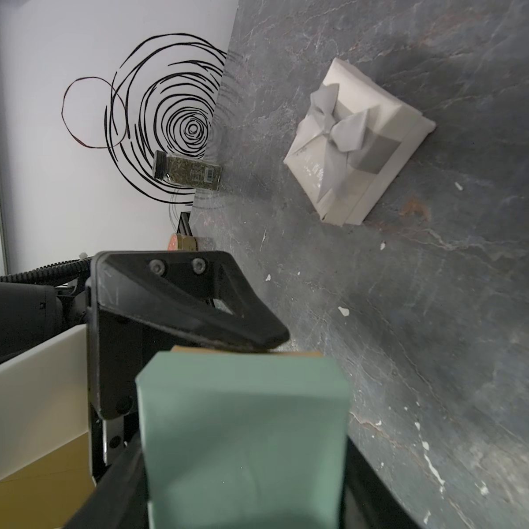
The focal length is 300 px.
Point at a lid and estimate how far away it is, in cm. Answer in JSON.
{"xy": [243, 435], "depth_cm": 6.8}
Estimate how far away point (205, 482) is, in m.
0.070
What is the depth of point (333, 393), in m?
0.066
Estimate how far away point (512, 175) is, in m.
0.136
